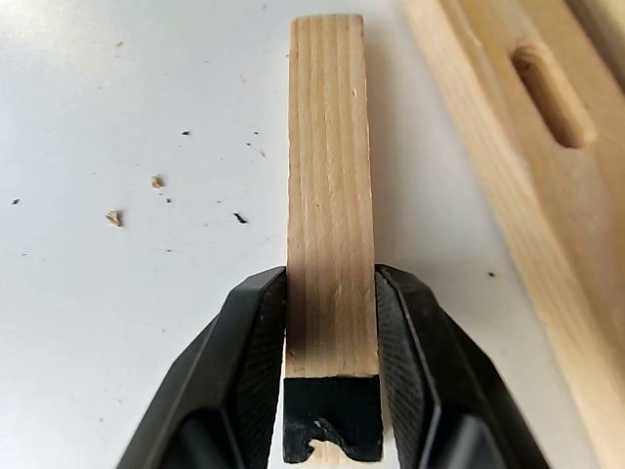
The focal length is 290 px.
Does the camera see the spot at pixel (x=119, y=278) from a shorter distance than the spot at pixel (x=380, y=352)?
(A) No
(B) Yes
A

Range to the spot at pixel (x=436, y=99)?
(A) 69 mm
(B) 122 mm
B

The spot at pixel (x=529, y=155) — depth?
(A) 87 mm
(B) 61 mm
A

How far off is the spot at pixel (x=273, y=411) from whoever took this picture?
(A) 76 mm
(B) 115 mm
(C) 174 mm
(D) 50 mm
A

